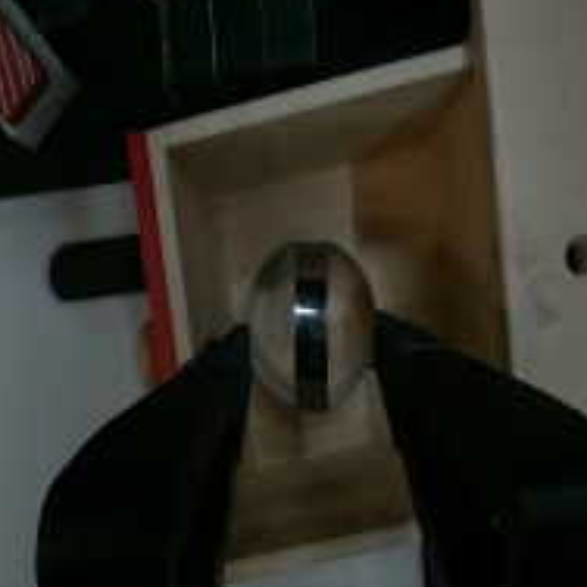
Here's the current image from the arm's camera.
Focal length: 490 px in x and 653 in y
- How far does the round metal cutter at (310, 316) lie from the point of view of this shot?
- Its depth is about 15.2 centimetres.
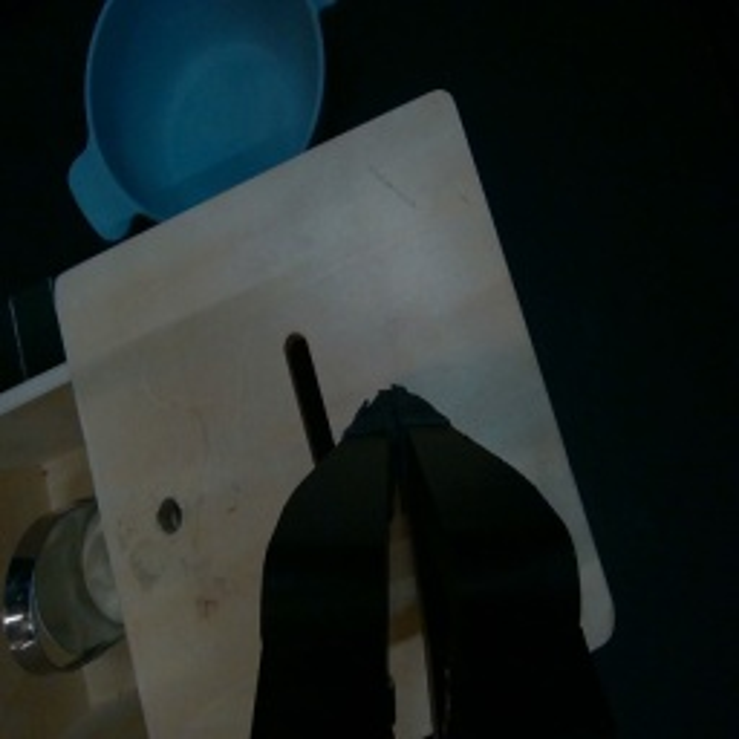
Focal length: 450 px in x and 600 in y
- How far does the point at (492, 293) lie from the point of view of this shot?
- Its depth is about 13.2 centimetres.
